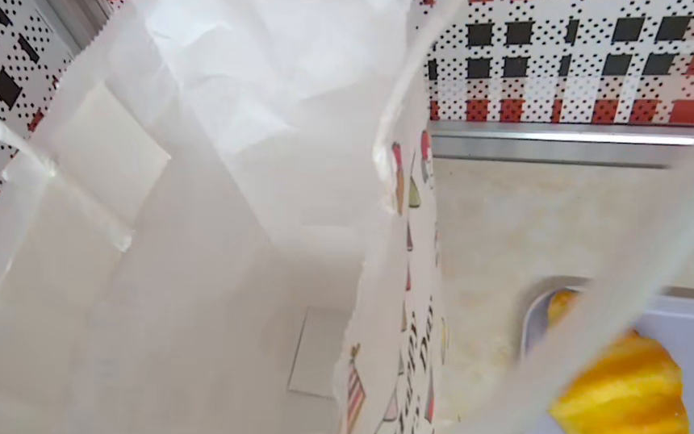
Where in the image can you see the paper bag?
[189, 318]

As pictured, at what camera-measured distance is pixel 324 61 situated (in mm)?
220

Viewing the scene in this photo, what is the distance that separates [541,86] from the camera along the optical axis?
49.9 cm

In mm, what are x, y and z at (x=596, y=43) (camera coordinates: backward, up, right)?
(-457, 124, 197)

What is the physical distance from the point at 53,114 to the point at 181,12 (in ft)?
0.201

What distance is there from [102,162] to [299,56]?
85 millimetres

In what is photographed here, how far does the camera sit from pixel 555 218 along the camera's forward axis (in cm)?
43.9

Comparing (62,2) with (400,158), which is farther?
(62,2)

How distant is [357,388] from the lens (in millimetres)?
120

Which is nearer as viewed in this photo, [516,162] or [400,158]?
[400,158]

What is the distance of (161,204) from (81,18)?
1.028ft

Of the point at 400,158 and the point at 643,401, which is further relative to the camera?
the point at 643,401

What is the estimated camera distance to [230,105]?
0.821ft

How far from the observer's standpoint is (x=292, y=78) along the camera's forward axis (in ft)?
0.761

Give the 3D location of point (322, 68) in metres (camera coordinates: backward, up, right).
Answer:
(-0.224, 0.053, -0.010)

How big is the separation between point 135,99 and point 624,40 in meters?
0.386

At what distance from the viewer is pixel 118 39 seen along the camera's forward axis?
0.208 metres

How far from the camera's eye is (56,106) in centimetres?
19.2
